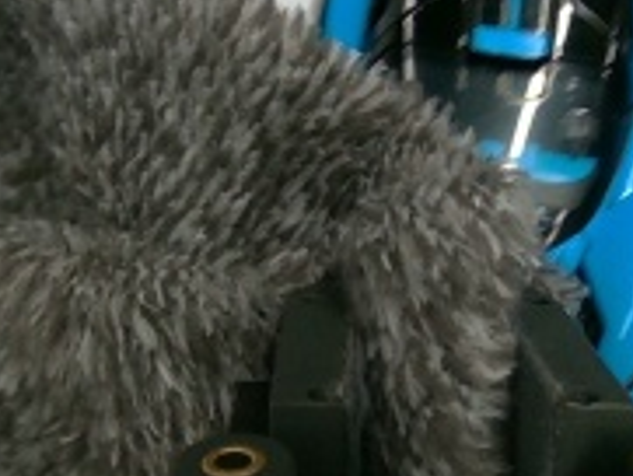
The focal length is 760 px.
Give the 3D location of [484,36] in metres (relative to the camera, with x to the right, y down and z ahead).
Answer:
(0.031, -0.037, 0.140)

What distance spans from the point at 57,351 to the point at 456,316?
5.0 cm

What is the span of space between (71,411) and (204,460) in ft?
0.105

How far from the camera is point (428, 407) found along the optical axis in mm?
80

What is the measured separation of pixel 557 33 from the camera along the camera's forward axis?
13.8cm

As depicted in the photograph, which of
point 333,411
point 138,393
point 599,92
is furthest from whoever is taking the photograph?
point 599,92

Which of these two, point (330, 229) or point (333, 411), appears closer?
point (333, 411)

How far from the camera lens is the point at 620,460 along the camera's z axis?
0.230 ft

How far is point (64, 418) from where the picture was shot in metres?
0.092

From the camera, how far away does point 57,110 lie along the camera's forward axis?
10.2 centimetres

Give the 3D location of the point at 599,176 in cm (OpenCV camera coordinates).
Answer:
(4.9, -1.0, 12.9)

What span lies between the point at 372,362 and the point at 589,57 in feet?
0.265

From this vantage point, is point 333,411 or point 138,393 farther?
point 138,393

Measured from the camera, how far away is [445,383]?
8.1 cm

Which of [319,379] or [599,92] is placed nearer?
[319,379]

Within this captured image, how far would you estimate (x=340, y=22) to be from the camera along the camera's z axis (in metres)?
0.148

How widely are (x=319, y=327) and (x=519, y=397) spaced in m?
0.024

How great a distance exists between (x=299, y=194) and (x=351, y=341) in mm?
23

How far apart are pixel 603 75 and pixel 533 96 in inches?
0.51

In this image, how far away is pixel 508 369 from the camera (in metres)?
0.082

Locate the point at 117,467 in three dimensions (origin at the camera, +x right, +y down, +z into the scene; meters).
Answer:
(-0.024, 0.027, 0.089)

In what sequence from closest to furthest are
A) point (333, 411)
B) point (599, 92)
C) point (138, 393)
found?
point (333, 411) → point (138, 393) → point (599, 92)

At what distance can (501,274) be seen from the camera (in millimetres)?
86
